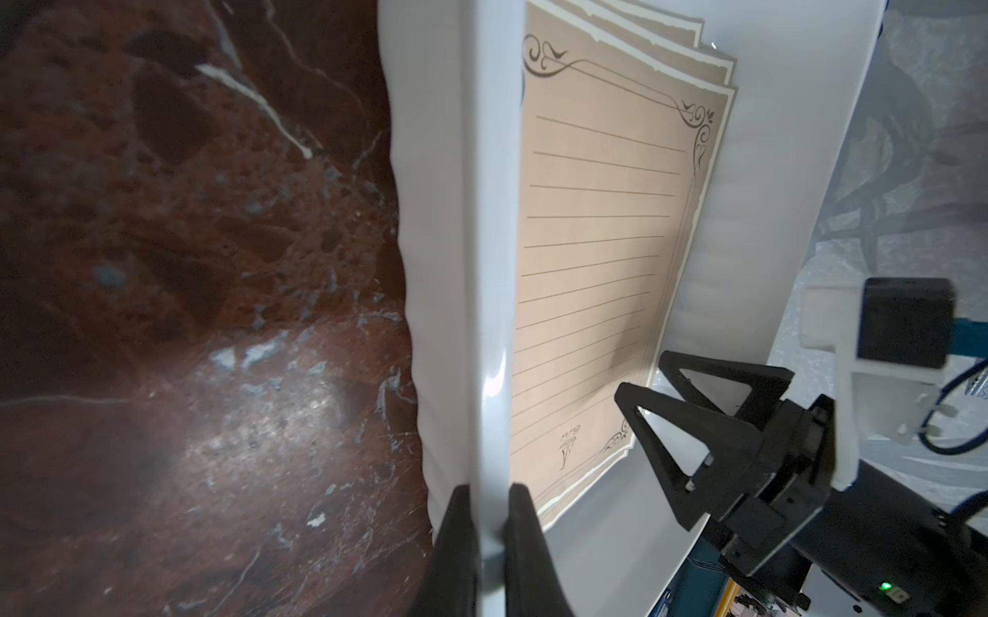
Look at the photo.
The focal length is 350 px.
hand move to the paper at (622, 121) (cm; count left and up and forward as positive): -6, 9, 12
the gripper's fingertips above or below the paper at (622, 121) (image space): below
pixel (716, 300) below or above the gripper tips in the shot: above
